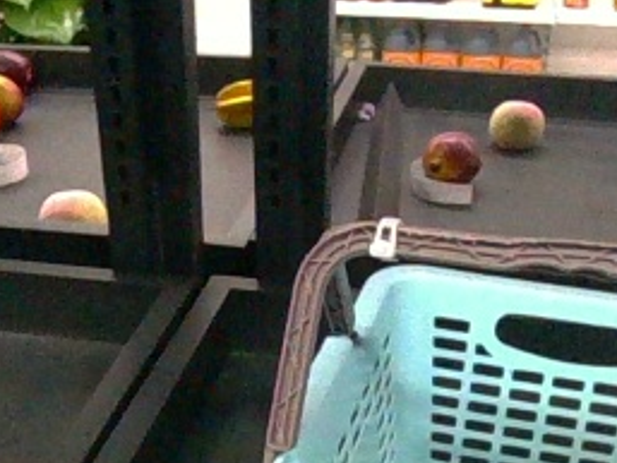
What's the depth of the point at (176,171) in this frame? 36.0 in
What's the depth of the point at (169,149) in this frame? 35.7 in
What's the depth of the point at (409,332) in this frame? 26.0 in
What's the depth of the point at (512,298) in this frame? 25.0 in
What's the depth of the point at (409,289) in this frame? 25.7 in
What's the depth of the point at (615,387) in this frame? 25.0 in
